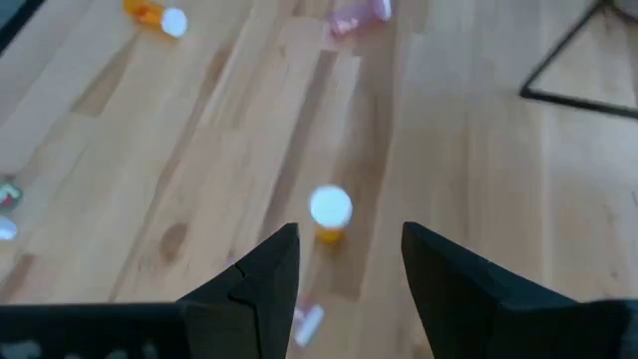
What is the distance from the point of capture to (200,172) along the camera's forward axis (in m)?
0.279

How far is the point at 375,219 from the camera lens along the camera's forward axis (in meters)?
0.264

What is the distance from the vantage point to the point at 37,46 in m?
0.331

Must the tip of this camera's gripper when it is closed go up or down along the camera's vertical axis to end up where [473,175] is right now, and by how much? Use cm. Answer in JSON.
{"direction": "up", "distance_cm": 2.3}

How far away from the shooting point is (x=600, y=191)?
27.3 cm

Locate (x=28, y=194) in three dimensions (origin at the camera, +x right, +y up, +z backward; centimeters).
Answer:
(-25.1, -1.3, -26.9)

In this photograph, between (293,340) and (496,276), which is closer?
(496,276)

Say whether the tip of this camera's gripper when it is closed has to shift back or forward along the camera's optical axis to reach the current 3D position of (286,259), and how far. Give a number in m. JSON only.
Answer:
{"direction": "back", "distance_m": 0.029}

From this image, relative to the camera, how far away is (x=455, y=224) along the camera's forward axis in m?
0.262

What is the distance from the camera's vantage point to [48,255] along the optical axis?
0.251 m

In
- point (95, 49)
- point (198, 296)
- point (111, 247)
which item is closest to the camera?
point (198, 296)

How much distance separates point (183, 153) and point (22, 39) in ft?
0.760

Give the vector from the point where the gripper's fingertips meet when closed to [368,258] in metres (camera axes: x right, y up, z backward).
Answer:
(0.023, -0.043, -0.143)

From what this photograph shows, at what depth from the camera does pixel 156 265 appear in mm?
248

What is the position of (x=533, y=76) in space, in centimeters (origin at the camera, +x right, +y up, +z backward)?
(20.7, 10.3, -31.8)

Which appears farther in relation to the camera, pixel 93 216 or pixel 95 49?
pixel 95 49

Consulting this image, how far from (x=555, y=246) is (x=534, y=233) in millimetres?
18

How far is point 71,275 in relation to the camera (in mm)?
245

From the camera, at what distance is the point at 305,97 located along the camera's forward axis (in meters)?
0.309

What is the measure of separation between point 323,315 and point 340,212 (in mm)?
86

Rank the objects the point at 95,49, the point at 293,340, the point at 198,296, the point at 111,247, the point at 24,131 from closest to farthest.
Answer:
the point at 198,296 < the point at 293,340 < the point at 111,247 < the point at 24,131 < the point at 95,49

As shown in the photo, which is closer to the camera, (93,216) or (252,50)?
(93,216)

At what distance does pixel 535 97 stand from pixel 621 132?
3.15 inches

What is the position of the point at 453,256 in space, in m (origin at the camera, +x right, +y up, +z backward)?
(0.031, -0.019, -0.078)

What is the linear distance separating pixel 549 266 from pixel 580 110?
0.527 ft

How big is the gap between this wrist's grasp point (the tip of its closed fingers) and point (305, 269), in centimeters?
15.0

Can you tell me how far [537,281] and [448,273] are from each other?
0.737ft
